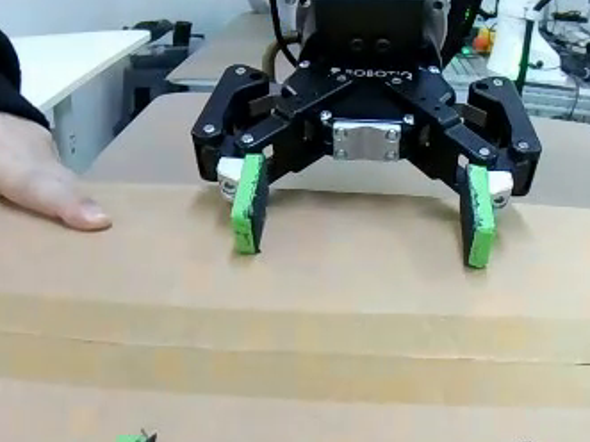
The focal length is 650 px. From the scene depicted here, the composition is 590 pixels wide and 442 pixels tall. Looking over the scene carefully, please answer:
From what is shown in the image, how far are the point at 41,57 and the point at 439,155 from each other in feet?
3.484

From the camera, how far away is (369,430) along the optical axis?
166mm

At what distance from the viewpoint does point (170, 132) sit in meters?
0.704

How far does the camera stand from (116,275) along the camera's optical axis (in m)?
0.236

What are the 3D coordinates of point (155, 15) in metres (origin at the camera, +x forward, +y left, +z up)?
(3.336, 0.741, 1.122)

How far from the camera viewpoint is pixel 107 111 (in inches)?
115.85

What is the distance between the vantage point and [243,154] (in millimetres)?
268

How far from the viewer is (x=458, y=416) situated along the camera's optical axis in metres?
0.171

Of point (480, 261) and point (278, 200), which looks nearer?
point (480, 261)

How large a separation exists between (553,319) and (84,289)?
6.65 inches

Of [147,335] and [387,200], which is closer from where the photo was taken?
[147,335]

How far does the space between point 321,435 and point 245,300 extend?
0.229 feet

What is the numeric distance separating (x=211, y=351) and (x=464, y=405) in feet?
0.258

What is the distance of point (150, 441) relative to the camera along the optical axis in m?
0.132

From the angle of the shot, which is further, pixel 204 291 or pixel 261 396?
pixel 204 291

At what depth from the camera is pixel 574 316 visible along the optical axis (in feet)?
0.706

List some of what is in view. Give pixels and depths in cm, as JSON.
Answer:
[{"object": "cardboard", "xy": [298, 419], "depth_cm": 17.0}]

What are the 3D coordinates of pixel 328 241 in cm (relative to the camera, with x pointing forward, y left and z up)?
(26.3, -1.4, -0.8)
